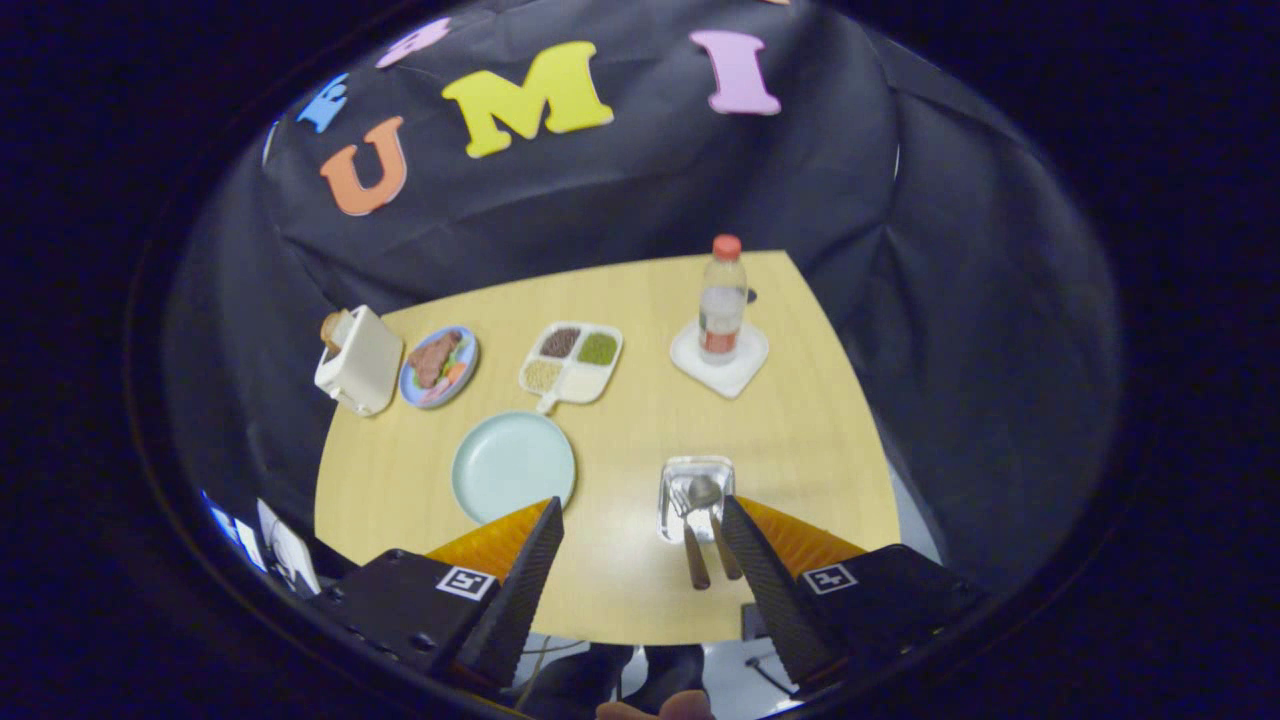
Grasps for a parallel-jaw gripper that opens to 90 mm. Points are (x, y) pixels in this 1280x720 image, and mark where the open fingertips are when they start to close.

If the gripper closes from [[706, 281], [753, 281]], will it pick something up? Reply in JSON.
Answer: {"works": false, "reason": "misses"}

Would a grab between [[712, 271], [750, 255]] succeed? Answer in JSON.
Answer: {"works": true}

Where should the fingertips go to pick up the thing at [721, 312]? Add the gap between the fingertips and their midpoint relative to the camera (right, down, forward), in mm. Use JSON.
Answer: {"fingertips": [[704, 259], [748, 259]], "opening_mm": 53, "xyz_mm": [92, -145, 355]}

